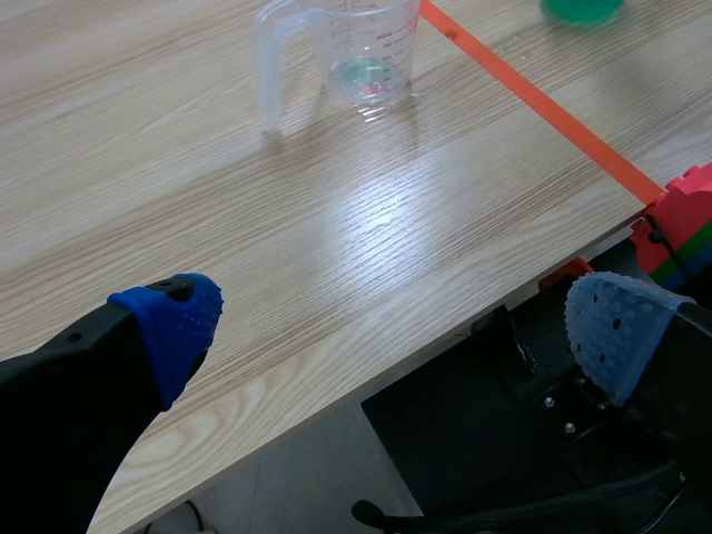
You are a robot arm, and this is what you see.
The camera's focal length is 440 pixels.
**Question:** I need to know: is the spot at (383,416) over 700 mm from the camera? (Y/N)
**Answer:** N.

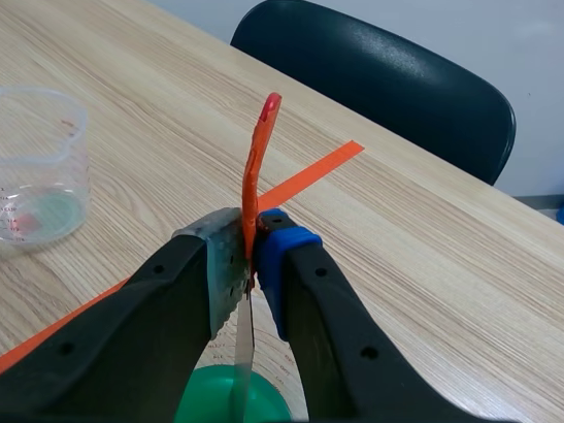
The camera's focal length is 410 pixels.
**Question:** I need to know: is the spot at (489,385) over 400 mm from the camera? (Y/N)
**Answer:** N.

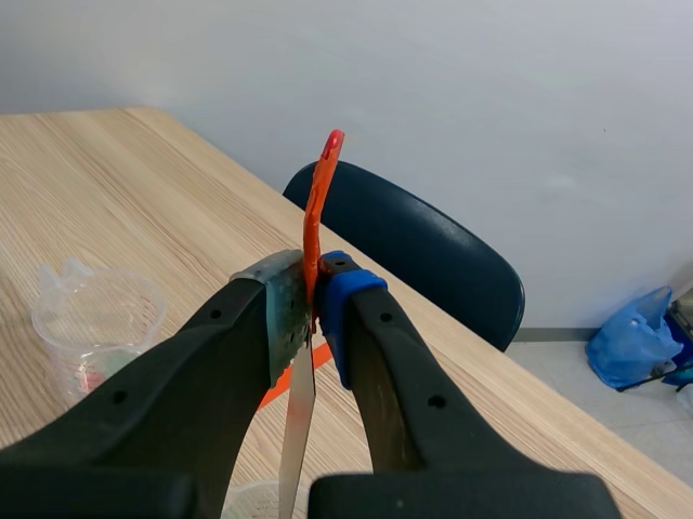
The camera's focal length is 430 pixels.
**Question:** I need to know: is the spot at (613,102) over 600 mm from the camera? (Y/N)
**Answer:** Y.

